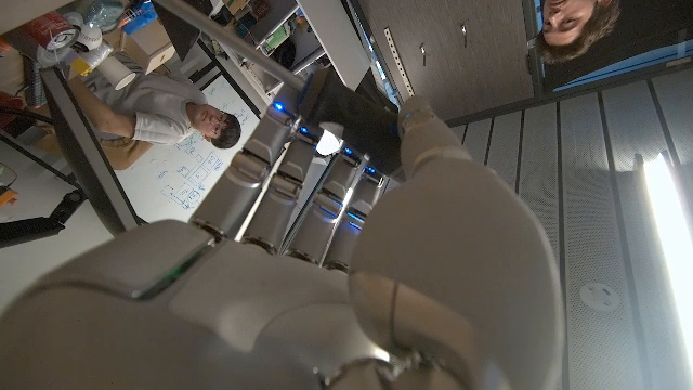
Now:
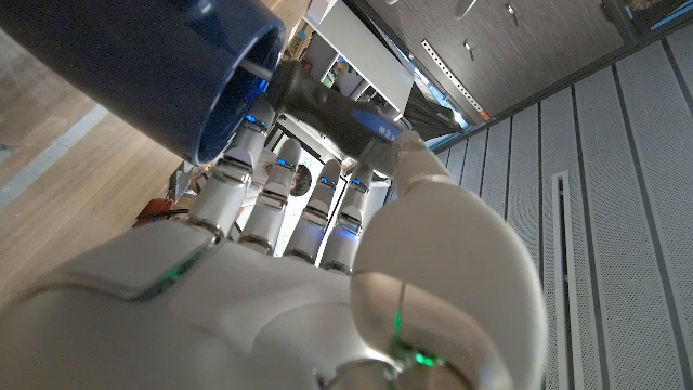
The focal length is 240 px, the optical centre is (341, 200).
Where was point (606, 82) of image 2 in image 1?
[516, 124]
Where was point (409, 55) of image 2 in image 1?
[371, 39]
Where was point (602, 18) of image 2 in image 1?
[525, 68]
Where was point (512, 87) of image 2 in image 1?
[450, 103]
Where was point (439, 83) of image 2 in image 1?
[391, 77]
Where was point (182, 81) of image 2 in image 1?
out of view
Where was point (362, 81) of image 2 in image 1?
[319, 48]
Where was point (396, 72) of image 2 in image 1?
[356, 52]
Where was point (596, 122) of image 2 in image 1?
[500, 154]
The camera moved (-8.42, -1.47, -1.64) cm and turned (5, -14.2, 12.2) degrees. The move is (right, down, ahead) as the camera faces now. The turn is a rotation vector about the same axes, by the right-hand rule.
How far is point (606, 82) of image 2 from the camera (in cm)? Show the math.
In image 1: (516, 124)
Lens distortion: small, but non-square pixels can throw off triangulation
Estimated depth ≈ 152.4 cm
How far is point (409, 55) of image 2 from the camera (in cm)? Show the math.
In image 1: (371, 39)
Lens distortion: small, but non-square pixels can throw off triangulation
Estimated depth ≈ 195.2 cm
